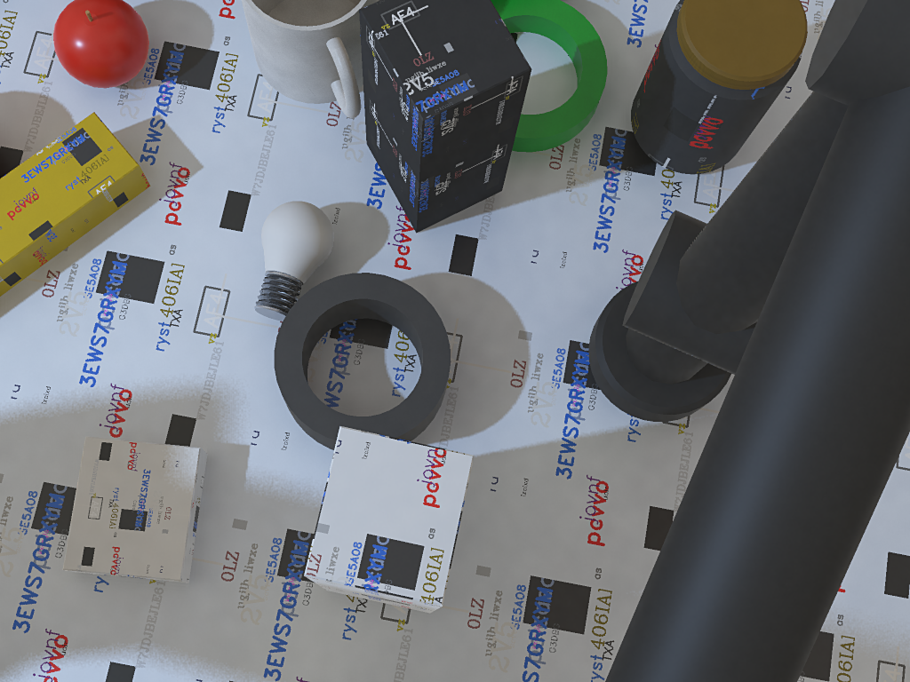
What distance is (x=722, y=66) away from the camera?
693mm

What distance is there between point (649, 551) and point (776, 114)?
328 mm

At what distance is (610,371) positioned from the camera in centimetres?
75.8

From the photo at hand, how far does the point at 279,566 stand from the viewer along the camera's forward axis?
752 millimetres

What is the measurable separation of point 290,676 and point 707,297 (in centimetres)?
35.8

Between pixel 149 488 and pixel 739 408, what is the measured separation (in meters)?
0.47

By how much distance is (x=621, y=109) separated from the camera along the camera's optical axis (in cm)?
84.1

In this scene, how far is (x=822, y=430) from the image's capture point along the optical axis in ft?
1.11

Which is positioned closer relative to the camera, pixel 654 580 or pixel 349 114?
pixel 654 580

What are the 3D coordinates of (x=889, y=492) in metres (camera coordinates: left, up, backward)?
(-0.289, -0.101, -0.784)

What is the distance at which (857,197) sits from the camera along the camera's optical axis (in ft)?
1.10

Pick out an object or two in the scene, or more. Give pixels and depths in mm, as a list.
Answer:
- bulb (291, 254): 760 mm

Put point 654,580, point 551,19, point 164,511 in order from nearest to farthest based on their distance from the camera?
1. point 654,580
2. point 164,511
3. point 551,19

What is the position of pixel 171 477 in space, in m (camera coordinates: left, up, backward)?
(0.177, -0.085, -0.734)

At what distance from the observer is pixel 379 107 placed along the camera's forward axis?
2.367 ft

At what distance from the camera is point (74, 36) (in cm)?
77.4

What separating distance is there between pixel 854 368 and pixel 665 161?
1.642 ft

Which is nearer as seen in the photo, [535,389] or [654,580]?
[654,580]
